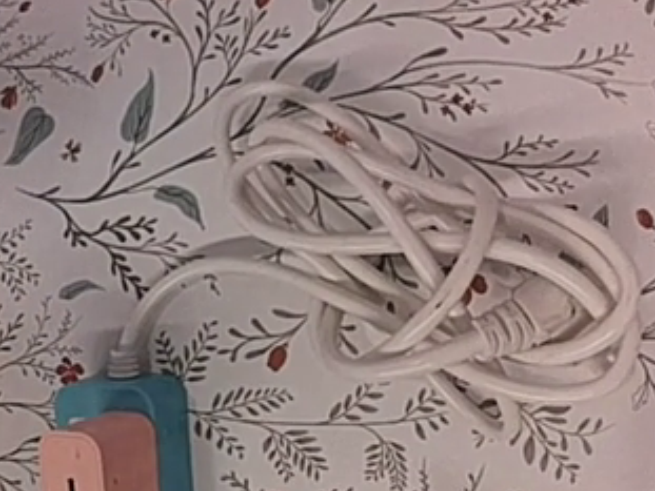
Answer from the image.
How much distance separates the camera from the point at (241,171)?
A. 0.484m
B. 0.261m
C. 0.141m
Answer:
B. 0.261m
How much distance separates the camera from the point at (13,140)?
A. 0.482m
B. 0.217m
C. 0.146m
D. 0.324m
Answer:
D. 0.324m
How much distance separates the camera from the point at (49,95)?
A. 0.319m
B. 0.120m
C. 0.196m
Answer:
A. 0.319m
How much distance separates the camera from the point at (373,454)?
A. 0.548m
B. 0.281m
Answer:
B. 0.281m
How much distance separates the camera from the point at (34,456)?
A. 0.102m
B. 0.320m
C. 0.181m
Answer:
B. 0.320m
